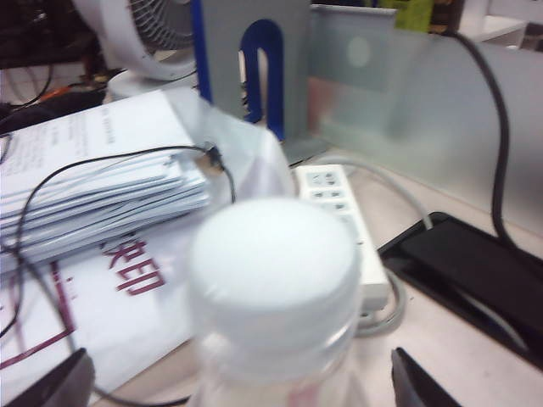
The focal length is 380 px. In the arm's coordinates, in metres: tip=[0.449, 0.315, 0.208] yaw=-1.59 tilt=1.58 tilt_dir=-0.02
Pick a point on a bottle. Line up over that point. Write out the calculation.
Bottle: at (274, 262)
Spot straight below the gripper: (240, 352)
Gap right in the picture ~ 0.009 m
Gap up in the picture ~ -0.001 m
Picture right, in the arm's axes = (cos(yaw), sin(yaw)) = (cos(-1.59), sin(-1.59)) = (-0.019, -1.000)
Picture up, in the arm's axes = (-sin(yaw), cos(yaw)) = (1.000, -0.019)
Move = gap right * picture right + gap up * picture up = 0.009 * (-0.019, -1.000) + (-0.001) * (1.000, -0.019) = (-0.001, -0.009) m
New position = tip + move = (0.449, 0.315) + (-0.001, -0.009) = (0.448, 0.306) m
Distance to move = sqrt((-0.001)**2 + (-0.009)**2) = 0.009 m
Lined up already (within 0.02 m)? 0.009 < 0.02, so yes
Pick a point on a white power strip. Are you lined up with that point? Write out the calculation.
White power strip: at (325, 186)
Spot straight below the gripper: (240, 352)
Gap right in the picture ~ 0.050 m
Gap up in the picture ~ 0.288 m
Picture right, in the arm's axes = (cos(yaw), sin(yaw)) = (cos(-1.59), sin(-1.59)) = (-0.019, -1.000)
Picture up, in the arm's axes = (-sin(yaw), cos(yaw)) = (1.000, -0.019)
Move = gap right * picture right + gap up * picture up = 0.050 * (-0.019, -1.000) + 0.288 * (1.000, -0.019) = (0.287, -0.055) m
New position = tip + move = (0.449, 0.315) + (0.287, -0.055) = (0.736, 0.260) m
Distance to move = sqrt(0.287**2 + (-0.055)**2) = 0.292 m
Lined up (within 0.02 m)? 0.292 >= 0.02, so no
